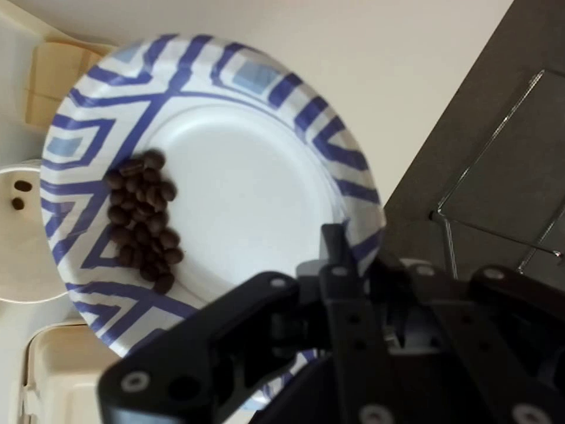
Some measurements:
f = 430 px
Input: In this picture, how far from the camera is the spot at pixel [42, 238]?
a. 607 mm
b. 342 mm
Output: b. 342 mm
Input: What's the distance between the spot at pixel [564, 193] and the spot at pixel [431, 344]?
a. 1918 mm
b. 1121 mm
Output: a. 1918 mm
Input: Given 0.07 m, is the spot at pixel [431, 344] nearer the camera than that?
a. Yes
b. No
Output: b. No
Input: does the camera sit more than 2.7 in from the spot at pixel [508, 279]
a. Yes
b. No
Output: a. Yes
